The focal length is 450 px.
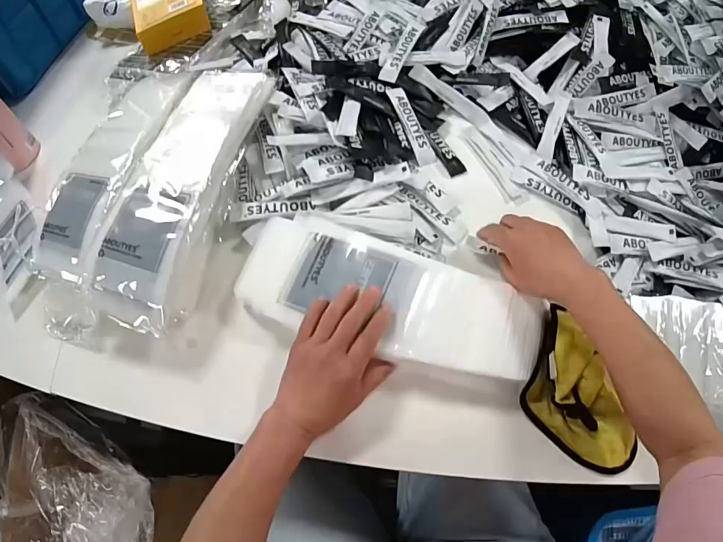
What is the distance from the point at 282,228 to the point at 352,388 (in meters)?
0.20

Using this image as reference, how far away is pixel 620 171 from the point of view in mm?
507

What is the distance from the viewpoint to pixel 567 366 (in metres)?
0.42

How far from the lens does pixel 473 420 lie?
0.43m

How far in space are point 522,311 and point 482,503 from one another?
237 mm

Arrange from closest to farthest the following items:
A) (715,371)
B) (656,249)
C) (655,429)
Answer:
(655,429) < (715,371) < (656,249)

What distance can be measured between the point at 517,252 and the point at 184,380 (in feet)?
1.27

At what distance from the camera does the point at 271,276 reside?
1.569 ft

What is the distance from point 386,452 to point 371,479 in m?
0.20

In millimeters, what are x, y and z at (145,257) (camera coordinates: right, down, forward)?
(-234, -19, 450)

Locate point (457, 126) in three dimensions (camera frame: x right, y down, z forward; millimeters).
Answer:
(128, -201, 592)

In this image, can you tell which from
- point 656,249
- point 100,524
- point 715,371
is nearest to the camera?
point 715,371

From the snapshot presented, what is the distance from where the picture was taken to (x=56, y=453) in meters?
0.69

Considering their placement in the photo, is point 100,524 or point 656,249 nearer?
point 656,249

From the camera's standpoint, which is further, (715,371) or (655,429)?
(715,371)

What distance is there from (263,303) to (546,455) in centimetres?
33.8

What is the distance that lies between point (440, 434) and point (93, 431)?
0.56 metres

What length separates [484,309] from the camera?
44.2cm

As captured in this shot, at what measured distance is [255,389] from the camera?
45.8cm

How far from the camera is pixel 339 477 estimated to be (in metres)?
0.60

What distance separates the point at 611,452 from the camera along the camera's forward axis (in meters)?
0.40

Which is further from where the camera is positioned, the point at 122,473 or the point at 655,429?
the point at 122,473

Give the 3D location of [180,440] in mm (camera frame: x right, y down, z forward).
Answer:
(-371, 328, 808)
